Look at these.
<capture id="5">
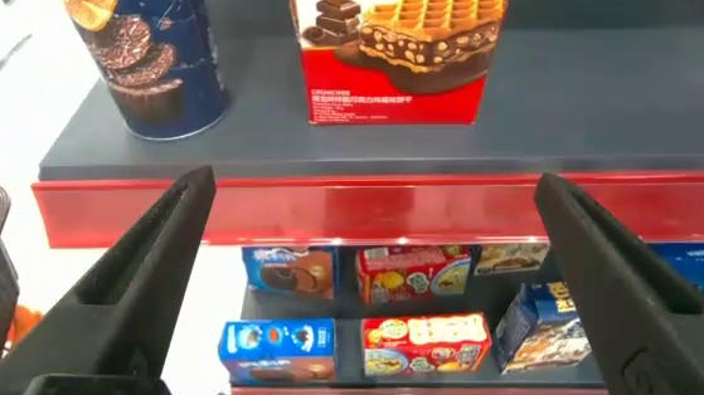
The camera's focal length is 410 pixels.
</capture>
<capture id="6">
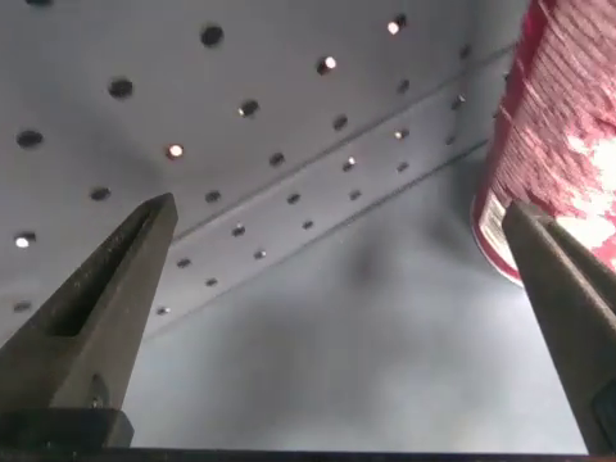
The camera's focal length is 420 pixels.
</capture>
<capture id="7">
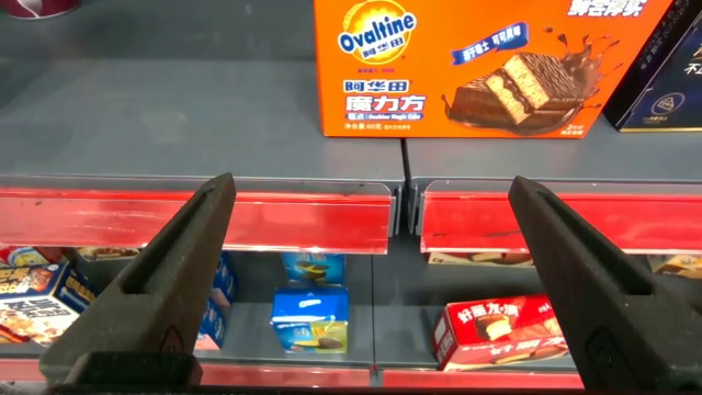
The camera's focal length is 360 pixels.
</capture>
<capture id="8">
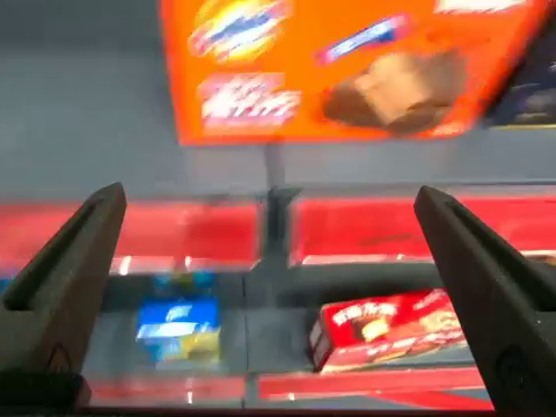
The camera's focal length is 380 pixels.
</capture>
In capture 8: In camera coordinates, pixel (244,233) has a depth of 211mm.
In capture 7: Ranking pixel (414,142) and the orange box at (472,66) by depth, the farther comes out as pixel (414,142).
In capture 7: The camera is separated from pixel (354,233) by 221mm.
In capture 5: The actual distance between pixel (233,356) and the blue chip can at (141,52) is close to 397mm.
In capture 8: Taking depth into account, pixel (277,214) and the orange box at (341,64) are 86mm apart.
